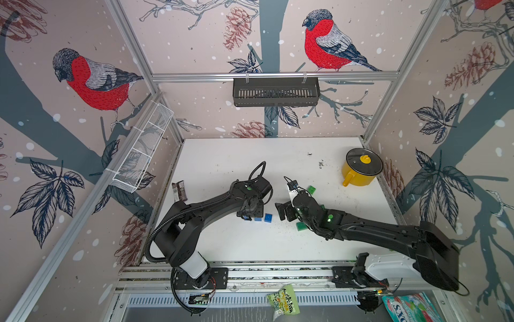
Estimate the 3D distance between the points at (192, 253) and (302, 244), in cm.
50.9
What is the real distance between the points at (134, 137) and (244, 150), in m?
0.572
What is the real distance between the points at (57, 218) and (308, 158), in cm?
104.4
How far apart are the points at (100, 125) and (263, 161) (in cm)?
60.4
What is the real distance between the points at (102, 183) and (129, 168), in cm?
19.6
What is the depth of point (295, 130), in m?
1.234
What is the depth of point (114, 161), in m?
0.674
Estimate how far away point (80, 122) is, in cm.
61.8
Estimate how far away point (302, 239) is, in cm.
85.0
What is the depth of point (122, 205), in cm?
78.5
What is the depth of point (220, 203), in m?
0.537
